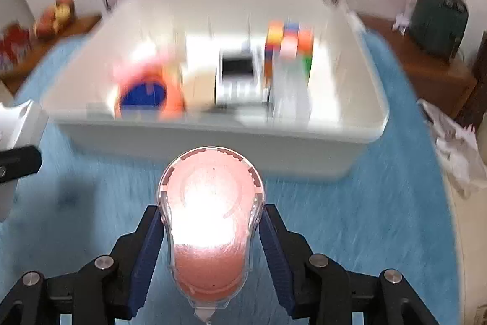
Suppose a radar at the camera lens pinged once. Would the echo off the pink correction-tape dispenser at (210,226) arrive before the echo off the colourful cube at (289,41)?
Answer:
yes
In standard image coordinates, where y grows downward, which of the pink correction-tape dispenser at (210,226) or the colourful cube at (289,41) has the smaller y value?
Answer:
the colourful cube
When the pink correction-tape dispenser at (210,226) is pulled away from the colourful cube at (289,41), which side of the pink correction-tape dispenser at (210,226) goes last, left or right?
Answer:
right
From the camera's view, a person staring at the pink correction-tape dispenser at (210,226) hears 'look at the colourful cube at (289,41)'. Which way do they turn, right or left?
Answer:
right
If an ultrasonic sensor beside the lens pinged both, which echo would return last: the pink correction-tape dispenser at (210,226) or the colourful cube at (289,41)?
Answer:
the colourful cube
